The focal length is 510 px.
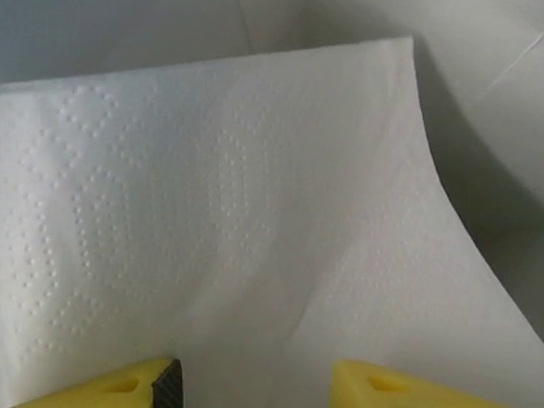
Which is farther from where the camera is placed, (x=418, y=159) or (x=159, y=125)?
(x=418, y=159)

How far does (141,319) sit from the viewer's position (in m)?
0.086

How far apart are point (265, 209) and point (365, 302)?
0.031m

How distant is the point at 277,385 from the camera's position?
10.1 cm

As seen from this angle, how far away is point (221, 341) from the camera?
95mm

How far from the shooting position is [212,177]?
0.094m

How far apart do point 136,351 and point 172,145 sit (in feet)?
0.119

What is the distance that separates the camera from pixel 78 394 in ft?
0.243

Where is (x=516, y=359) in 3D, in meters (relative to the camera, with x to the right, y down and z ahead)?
(0.050, 0.032, 0.107)

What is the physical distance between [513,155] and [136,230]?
115mm

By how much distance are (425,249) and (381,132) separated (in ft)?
0.091

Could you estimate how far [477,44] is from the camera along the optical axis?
11.5 cm

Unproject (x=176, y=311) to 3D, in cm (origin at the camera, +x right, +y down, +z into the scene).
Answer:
(-1.7, 1.9, 9.1)

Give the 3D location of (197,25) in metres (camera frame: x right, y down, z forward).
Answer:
(-0.016, -0.038, 0.106)

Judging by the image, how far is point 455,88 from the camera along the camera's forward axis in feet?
0.442

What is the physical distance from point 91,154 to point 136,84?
0.044 ft

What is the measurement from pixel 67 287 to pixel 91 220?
11 mm

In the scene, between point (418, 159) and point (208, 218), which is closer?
point (208, 218)

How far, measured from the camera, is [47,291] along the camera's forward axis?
0.254 feet

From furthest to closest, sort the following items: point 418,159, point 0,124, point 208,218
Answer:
point 418,159, point 208,218, point 0,124

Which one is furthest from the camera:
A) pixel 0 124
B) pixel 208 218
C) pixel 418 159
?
pixel 418 159

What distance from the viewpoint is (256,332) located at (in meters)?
0.100
